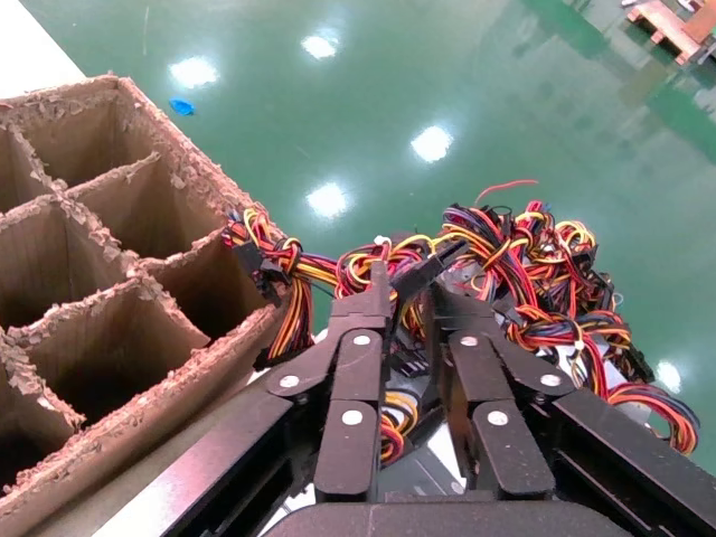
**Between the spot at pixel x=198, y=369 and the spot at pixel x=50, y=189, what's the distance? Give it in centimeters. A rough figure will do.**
19 cm.

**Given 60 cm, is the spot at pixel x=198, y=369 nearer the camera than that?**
Yes.

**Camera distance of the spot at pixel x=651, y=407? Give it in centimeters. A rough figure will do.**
42 cm.

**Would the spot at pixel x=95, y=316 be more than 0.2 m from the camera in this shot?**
Yes.

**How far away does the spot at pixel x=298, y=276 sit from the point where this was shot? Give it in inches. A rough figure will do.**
14 in.

